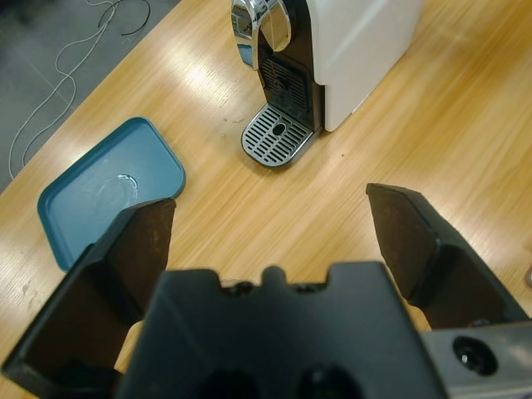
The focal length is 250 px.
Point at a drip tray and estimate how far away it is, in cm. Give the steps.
Pixel: (274, 137)
Edge pixels: (257, 160), (289, 117)
Size in the image = sqrt((289 - 257)^2 + (160 - 117)^2) = 54 px
True size: about 7.4 cm
Distance = focal length * true size / size in the image = 250 * 7.4 / 54 = 34.3 cm
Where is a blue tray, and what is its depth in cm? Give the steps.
Pixel: (131, 168)
Edge pixels: (45, 231), (167, 147)
Size in the image = sqrt((167 - 45)^2 + (231 - 147)^2) = 148 px
True size: about 24.2 cm
Distance = focal length * true size / size in the image = 250 * 24.2 / 148 = 40.9 cm
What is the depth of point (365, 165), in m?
0.323
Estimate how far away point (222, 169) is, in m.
0.365
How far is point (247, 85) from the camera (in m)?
0.393
